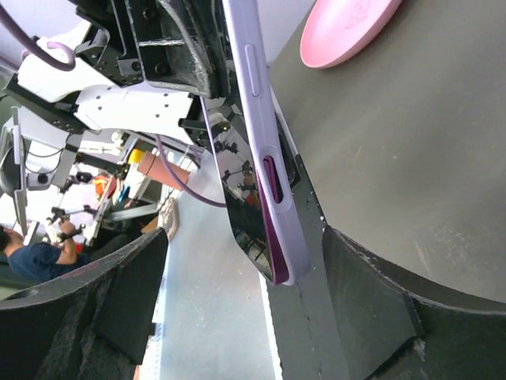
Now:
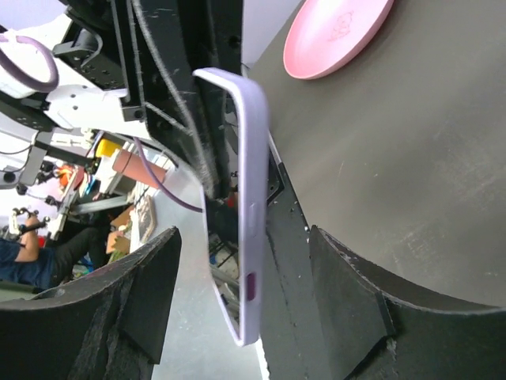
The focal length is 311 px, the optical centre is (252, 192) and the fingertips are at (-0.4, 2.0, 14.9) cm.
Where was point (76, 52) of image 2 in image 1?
[92, 49]
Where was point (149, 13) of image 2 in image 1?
out of view
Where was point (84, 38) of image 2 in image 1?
[99, 36]
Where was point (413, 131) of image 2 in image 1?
[434, 107]
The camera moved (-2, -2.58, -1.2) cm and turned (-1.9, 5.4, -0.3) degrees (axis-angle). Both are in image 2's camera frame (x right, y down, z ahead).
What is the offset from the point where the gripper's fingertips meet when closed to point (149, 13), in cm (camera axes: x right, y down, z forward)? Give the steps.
In image 1: out of view, so can't triangulate
Estimated depth: about 15.0 cm
Right of the camera: about -5.1 cm
Down from the camera: about -8.8 cm
From the fingertips = (right, down, depth) - fingertips = (-5.1, -8.8, 15.0) - (-0.4, 2.0, 14.9) = (-4.7, -10.8, 0.1) cm
Between the fingers? no
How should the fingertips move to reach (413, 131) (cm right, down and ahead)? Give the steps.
In image 1: (434, 107)
Lens distortion: small
Corrected for the turn = (434, 107) rotated by (1.9, -5.4, 0.3) degrees = (399, 101)
Shift in y = 101 - 131 = -30 px
Pixels from centre = 101 - 192 = -91 px
Depth = (focal length * move down - pixels from centre * move ahead) / shift = (311 * (-2.58) - (-91) * (-1.2)) / (-30) = (-802.38 - 109.2) / (-30) = -911.58 / (-30) = 30.4 cm
Right of the camera: about 15.8 cm
Down from the camera: about -6.1 cm
From the fingertips = (right, down, depth) - fingertips = (15.8, -6.1, 30.4) - (-0.4, 2.0, 14.9) = (16.2, -8.1, 15.5) cm
Between the fingers? no
